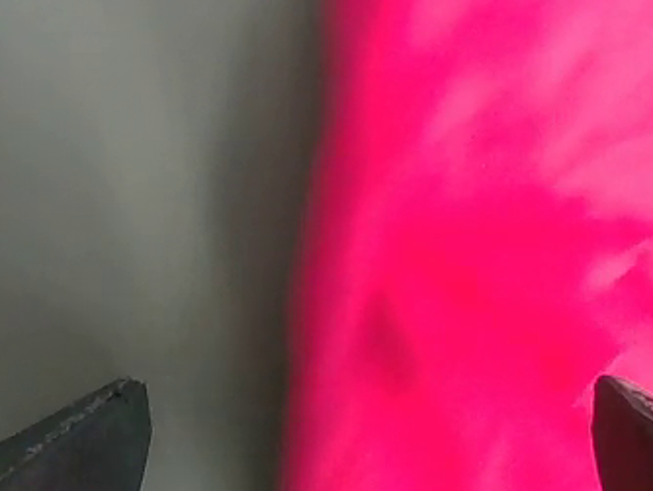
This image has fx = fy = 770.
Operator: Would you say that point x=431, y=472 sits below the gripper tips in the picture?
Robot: yes
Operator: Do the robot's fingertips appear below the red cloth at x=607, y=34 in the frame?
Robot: yes
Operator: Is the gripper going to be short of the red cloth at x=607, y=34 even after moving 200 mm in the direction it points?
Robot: no
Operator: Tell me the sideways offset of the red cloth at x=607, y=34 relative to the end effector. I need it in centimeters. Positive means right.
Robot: 6.3
